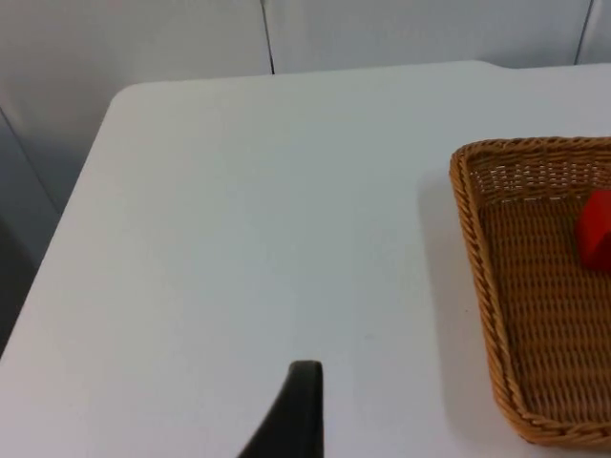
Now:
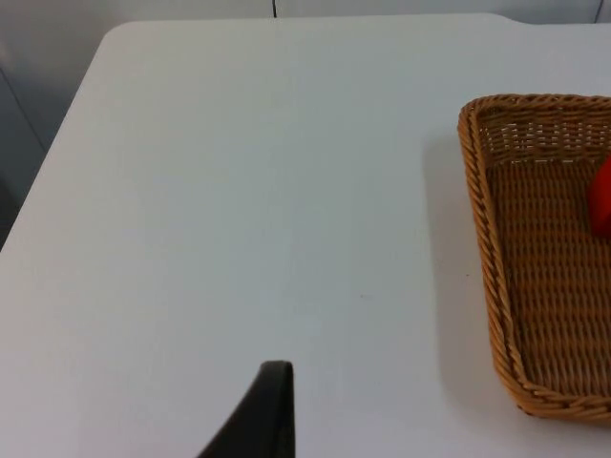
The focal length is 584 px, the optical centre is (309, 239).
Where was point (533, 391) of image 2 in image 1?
[531, 420]
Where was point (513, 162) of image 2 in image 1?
[503, 201]
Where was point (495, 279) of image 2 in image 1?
[492, 315]
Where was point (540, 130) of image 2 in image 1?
[527, 170]
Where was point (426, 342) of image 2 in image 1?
[430, 377]
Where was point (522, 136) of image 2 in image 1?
[511, 177]
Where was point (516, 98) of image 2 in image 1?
[503, 143]
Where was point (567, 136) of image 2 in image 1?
[553, 175]
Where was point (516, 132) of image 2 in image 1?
[504, 173]
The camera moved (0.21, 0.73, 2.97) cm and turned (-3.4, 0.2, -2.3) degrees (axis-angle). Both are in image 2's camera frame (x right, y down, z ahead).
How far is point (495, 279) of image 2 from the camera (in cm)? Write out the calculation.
Same point in image 1: (492, 315)
Lens distortion: small
Corrected for the turn = (492, 315) rotated by (3.4, -0.2, 2.3) degrees = (486, 287)
Shift in x = 486 - 495 = -9 px, too small to triangulate
Depth ~ 40.2 cm
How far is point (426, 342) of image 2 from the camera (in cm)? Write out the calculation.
Same point in image 1: (430, 377)
Lens distortion: small
Corrected for the turn = (430, 377) rotated by (3.4, -0.2, 2.3) degrees = (422, 345)
Shift in x = 422 - 426 = -4 px, too small to triangulate
Depth ~ 43.9 cm
